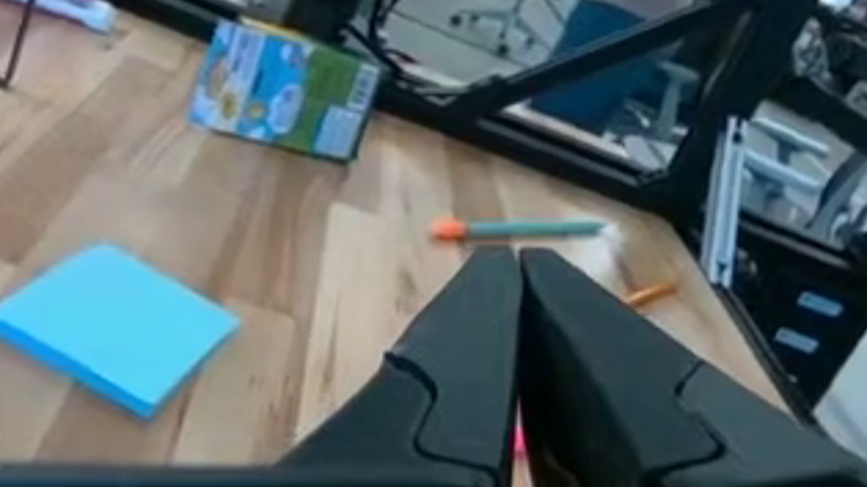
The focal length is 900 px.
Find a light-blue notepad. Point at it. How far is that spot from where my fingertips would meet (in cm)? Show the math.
Where the fingertips would meet: at (532, 293), depth ≈ 11.0 cm
Light-blue notepad: at (103, 317), depth ≈ 37.3 cm
Ahead = object depth − fingertip depth = 37.3 − 11.0 = 26.3 cm
Right of the fingertips ≈ -15.5 cm
Down from the fingertips ≈ 5.7 cm
Straight-line distance = √(ahead² + right² + down²) = √(26.3² + (-15.5)² + 5.7²) = 31.1 cm
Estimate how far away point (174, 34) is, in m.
0.739
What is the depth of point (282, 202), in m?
0.545
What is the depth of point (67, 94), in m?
0.557
